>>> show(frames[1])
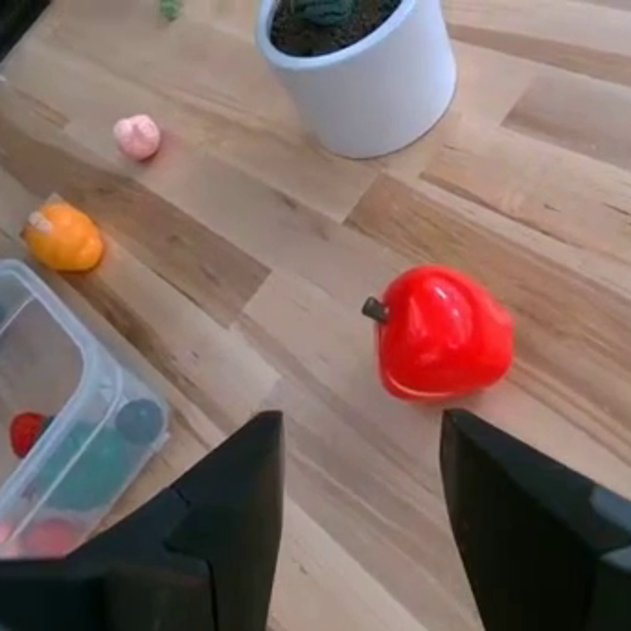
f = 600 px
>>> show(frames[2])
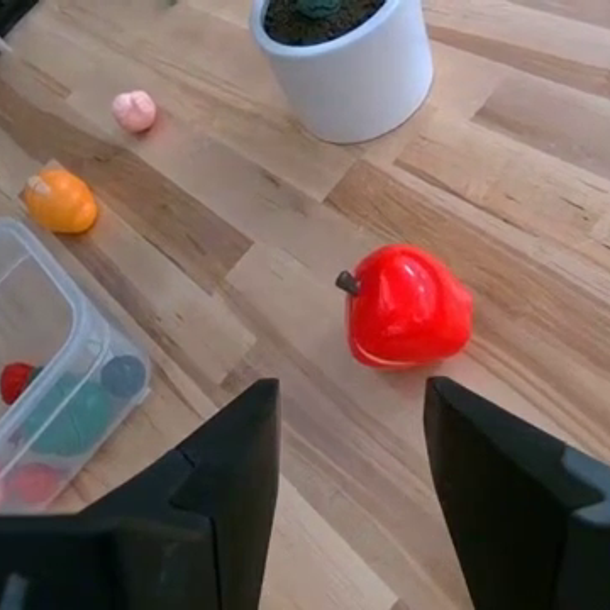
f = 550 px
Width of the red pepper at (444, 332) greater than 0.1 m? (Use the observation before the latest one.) No
